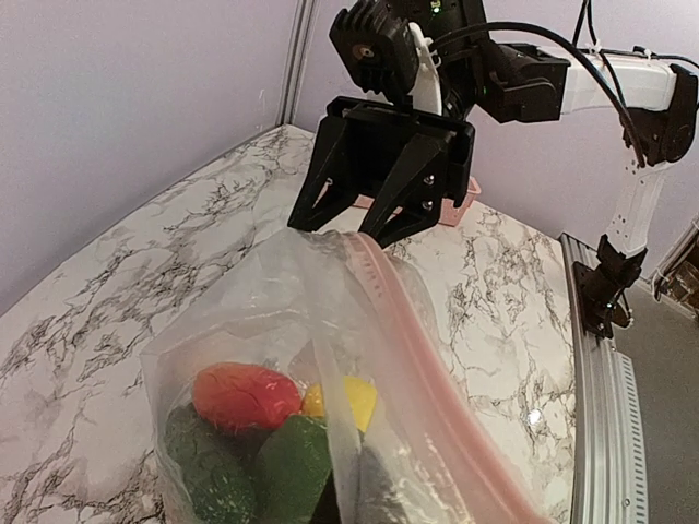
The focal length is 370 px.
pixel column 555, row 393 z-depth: 16.9 in
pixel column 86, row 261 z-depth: 15.8 in
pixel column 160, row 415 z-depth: 11.4 in
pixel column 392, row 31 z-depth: 5.7 in
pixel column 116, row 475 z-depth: 9.6 in
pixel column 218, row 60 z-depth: 21.4 in
